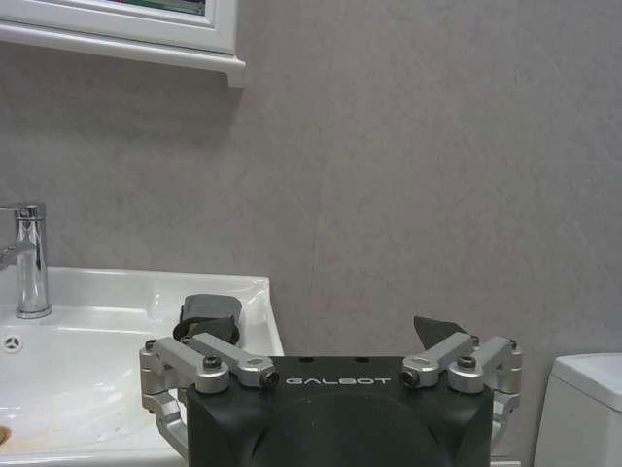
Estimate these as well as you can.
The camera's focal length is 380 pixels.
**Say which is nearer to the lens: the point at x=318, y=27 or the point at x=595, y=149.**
The point at x=318, y=27.

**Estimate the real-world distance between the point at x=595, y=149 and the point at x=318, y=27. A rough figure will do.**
687 mm.

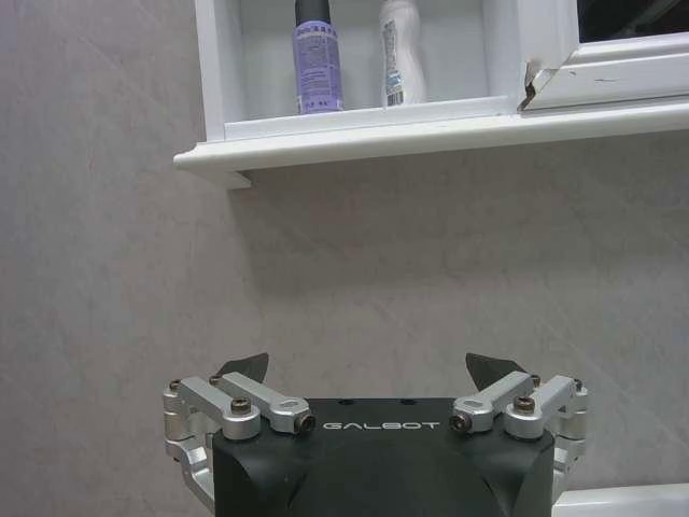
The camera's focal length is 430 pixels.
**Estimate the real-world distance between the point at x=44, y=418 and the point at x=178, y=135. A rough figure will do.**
377 mm.

